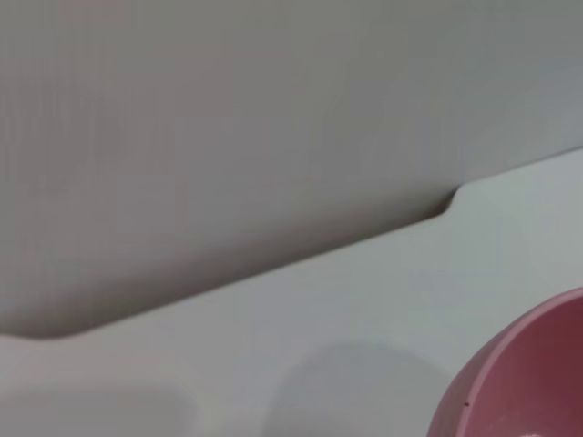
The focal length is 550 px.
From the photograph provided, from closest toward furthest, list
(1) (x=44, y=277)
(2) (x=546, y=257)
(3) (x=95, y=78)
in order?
(3) (x=95, y=78) < (1) (x=44, y=277) < (2) (x=546, y=257)

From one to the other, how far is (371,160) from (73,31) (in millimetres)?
230

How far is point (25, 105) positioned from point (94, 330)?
14.9cm

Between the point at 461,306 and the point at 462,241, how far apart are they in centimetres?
6.7

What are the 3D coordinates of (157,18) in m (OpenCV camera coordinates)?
(-0.052, -0.082, 0.227)

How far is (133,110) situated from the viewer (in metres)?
0.26

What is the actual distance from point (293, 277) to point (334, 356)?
64mm

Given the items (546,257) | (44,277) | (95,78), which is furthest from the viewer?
(546,257)

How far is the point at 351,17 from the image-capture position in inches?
11.02

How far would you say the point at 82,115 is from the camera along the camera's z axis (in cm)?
24.5

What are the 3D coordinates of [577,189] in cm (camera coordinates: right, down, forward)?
(27.4, -2.9, 52.7)

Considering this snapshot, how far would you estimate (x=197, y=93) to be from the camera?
268 mm

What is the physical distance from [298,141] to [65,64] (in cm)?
14.9

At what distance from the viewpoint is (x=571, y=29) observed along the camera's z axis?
395mm

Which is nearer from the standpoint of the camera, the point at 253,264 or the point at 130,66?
the point at 130,66

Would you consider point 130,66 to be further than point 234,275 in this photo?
No

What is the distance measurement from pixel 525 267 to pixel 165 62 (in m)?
0.33

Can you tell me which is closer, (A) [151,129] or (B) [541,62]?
(A) [151,129]

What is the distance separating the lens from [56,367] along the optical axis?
1.004 ft

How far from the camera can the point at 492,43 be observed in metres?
0.36

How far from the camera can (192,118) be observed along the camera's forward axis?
0.914 feet

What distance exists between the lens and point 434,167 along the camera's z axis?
44.9cm

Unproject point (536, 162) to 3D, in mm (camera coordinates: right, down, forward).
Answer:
(244, -57, 547)
